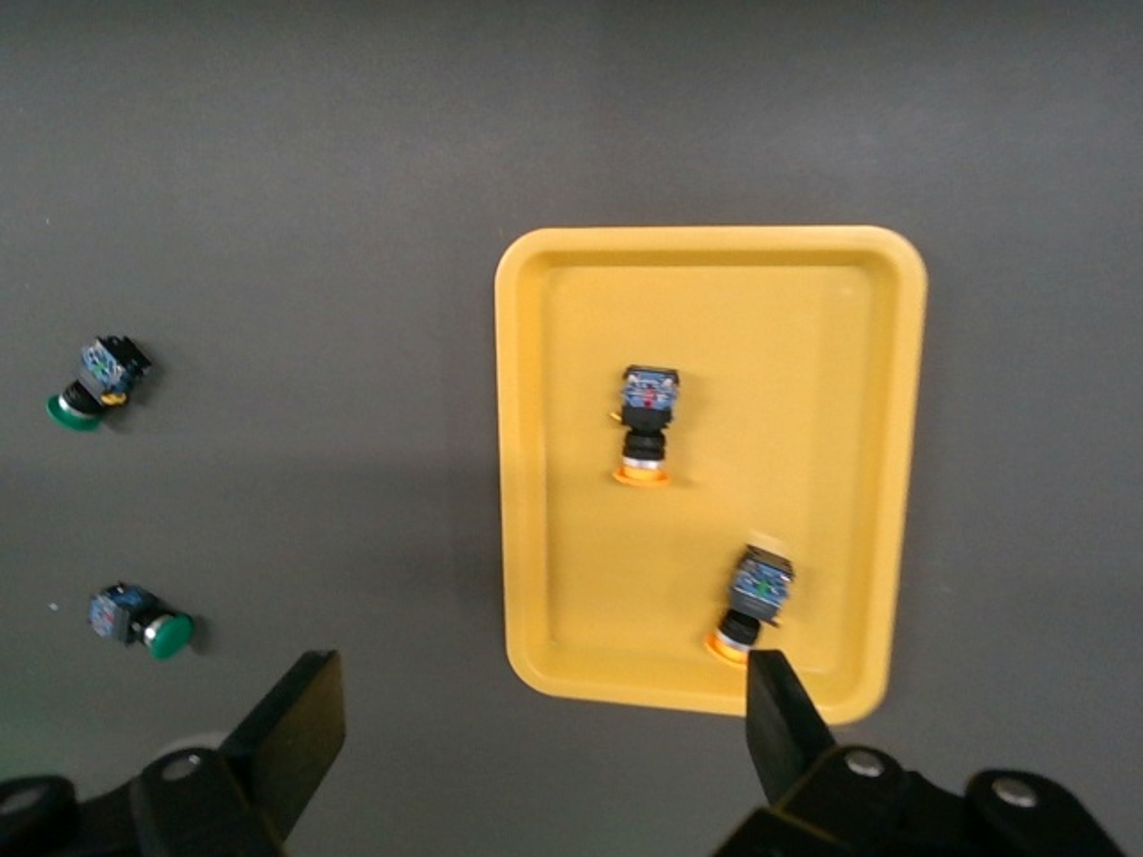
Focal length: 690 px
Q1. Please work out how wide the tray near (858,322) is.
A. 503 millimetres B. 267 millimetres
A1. B

